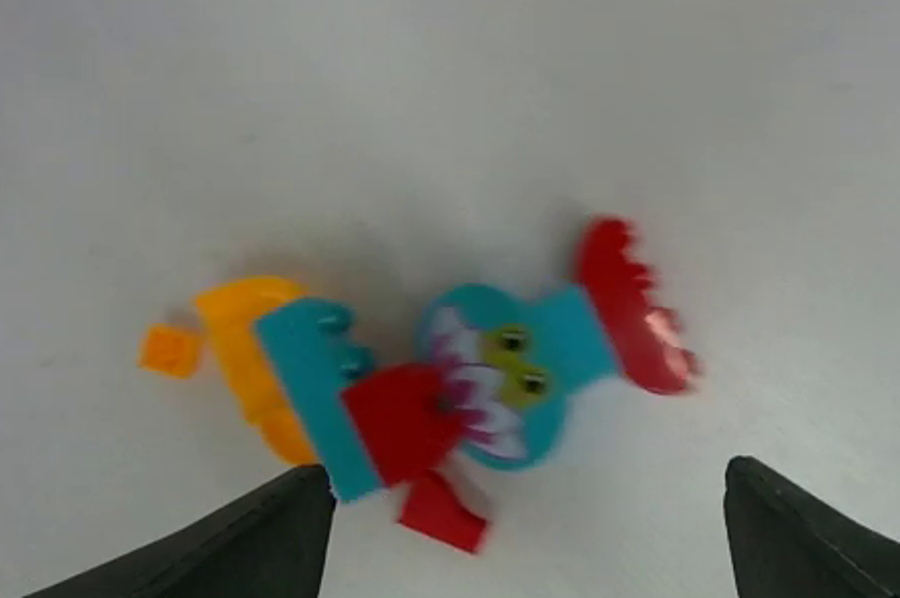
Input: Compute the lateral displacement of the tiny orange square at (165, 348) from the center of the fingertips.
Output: left 13.3 centimetres
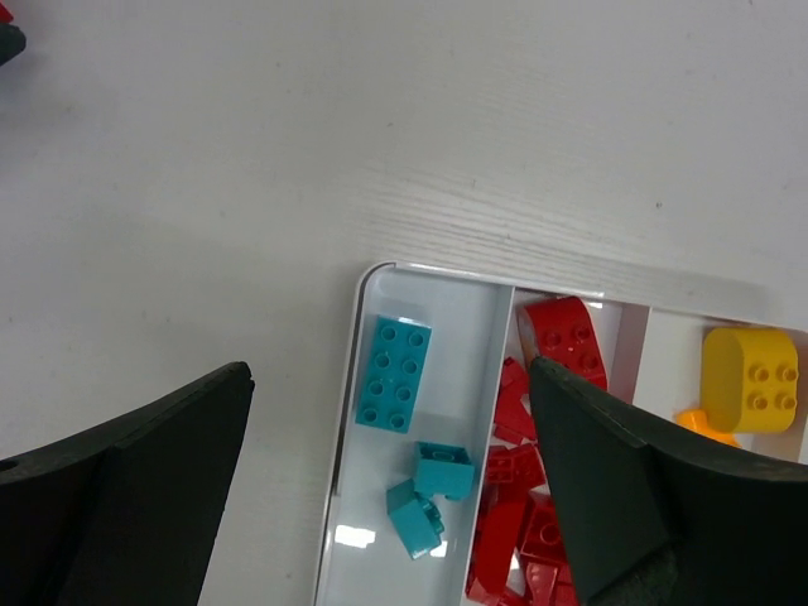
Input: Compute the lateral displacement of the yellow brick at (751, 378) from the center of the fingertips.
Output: right 19.9 centimetres
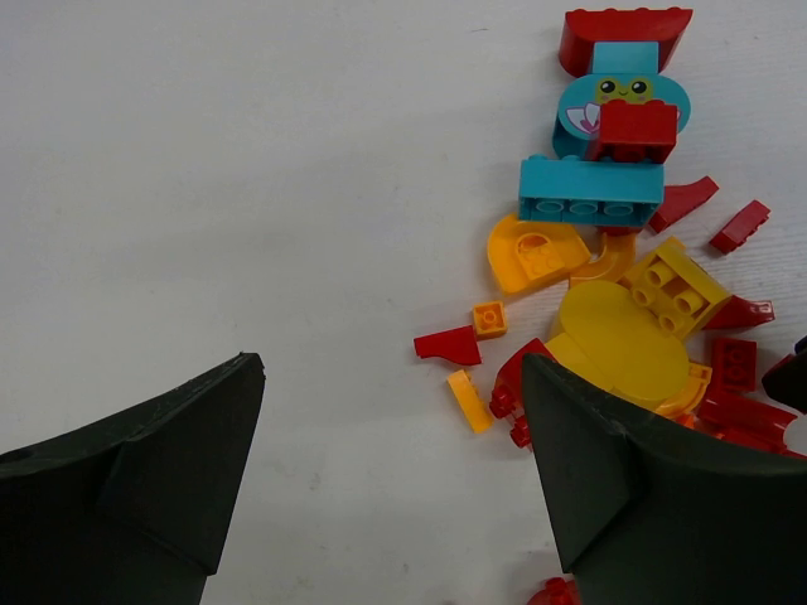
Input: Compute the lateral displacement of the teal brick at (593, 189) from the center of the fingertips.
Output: right 9.0 centimetres
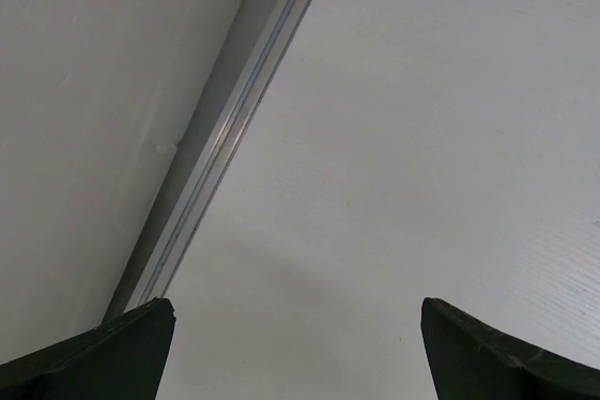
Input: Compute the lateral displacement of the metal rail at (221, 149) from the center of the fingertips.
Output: left 7.1 centimetres
